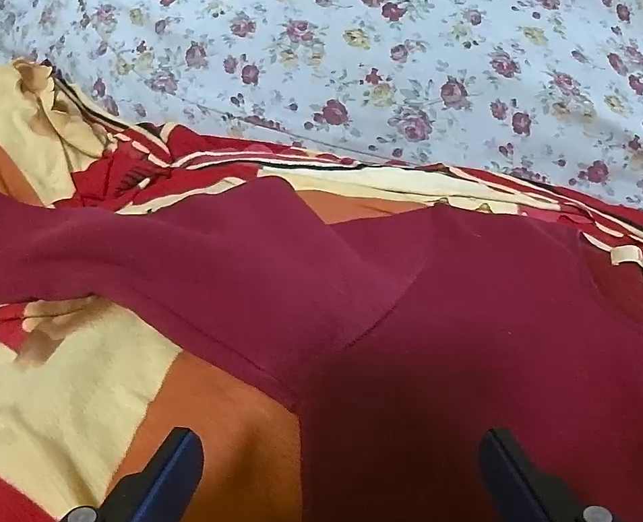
The 3D distance between the patterned bedspread @ (38,382) and the floral quilt @ (409,38) comes to 39.5 cm.
From where the picture was taken, the patterned bedspread @ (38,382) is about 17.3 cm away.
The floral quilt @ (409,38) lies at roughly 34.8 cm from the camera.
The distance between the lens and pixel (422,393) is 15.6 cm.
